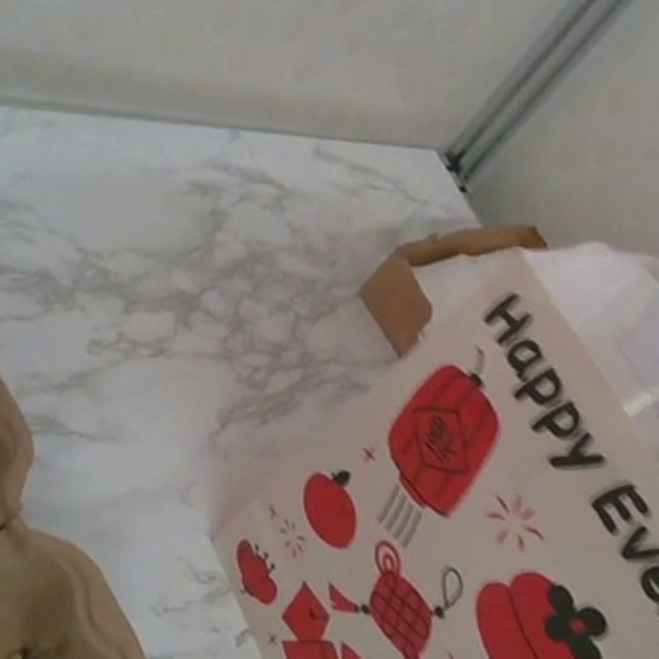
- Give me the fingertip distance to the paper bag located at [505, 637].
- Something like 221 millimetres.
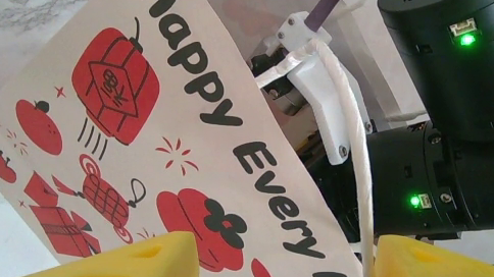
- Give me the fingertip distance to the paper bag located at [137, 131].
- Something like 118 millimetres.
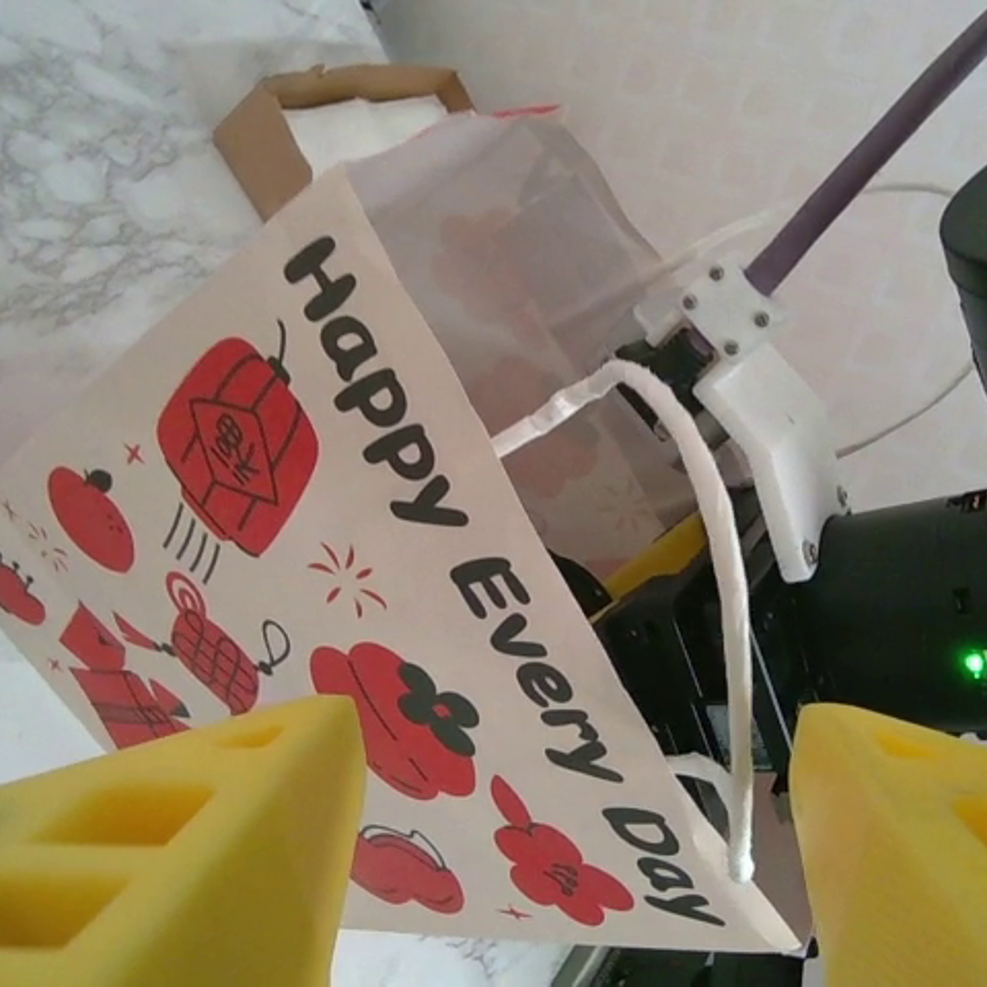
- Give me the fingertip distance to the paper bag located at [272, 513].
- Something like 131 millimetres.
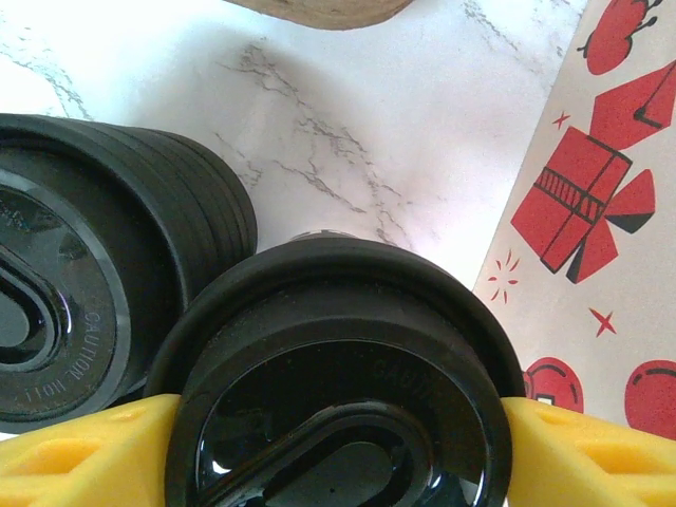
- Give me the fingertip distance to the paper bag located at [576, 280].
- Something like 99 millimetres.
